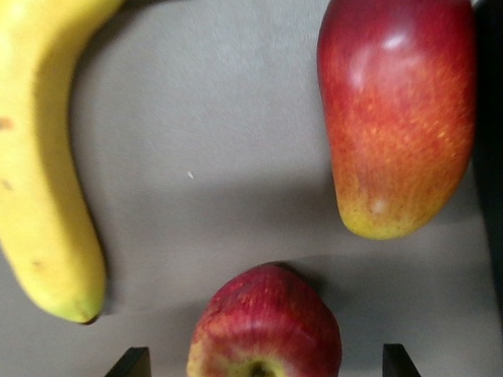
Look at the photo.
**Question:** Are both of these false from the camera's view: 'the banana is left of the gripper' and 'the gripper is right of the banana'?
**Answer:** no

**Question:** If this photo were printed on thin paper and held up to a light, would the apple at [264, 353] look to the right or left of the banana when seen from the back?
**Answer:** left

